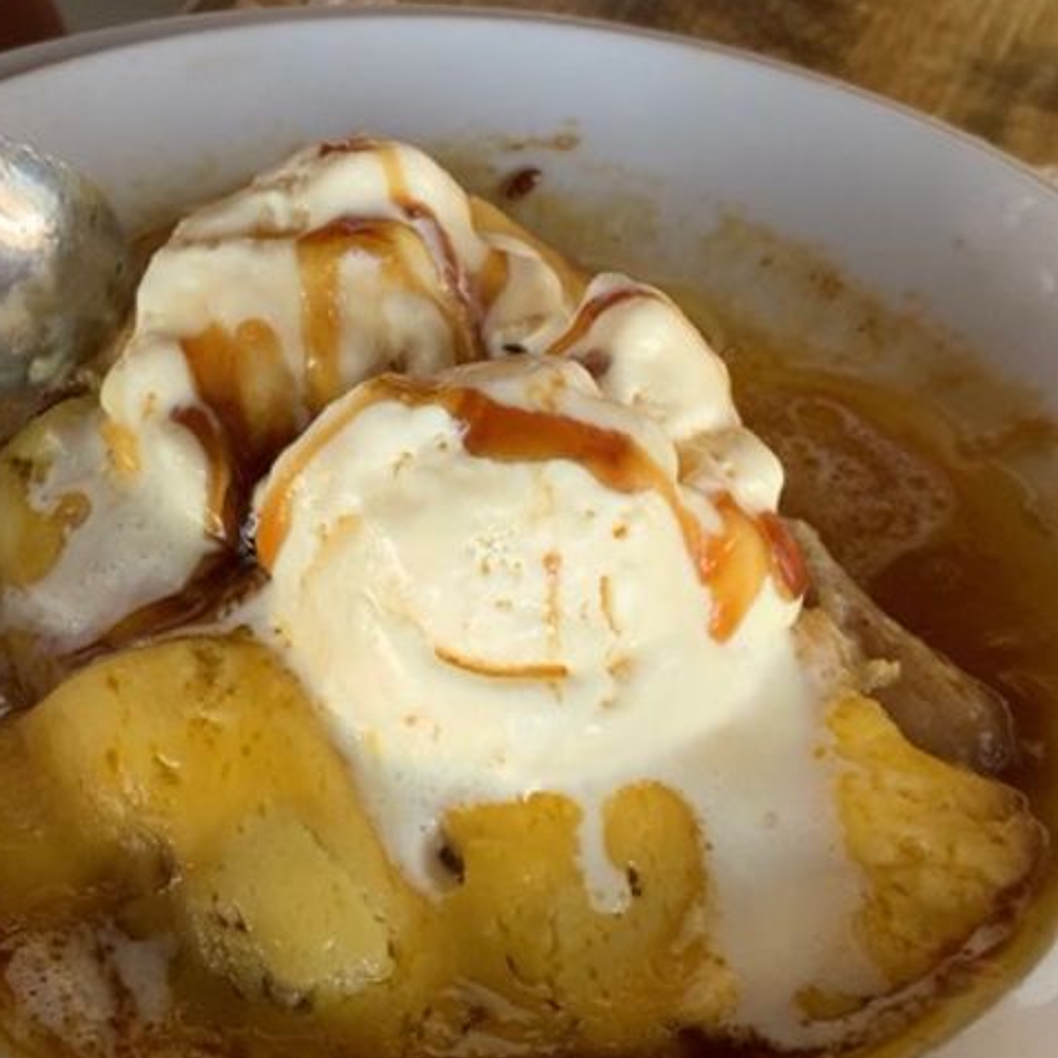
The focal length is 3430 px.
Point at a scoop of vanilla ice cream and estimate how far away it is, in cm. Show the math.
Location: (509, 595)
Edge pixels: (256, 520), (772, 668)
Span in pixels = √((772 - 256)² + (668 - 520)²) = 537 px
Actual span ≈ 6.9 cm
Depth = focal length × actual span / span in pixels = 3430 × 6.9 / 537 = 44.1 cm
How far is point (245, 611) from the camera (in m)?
0.46
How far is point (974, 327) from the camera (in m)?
0.54
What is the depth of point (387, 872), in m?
0.45
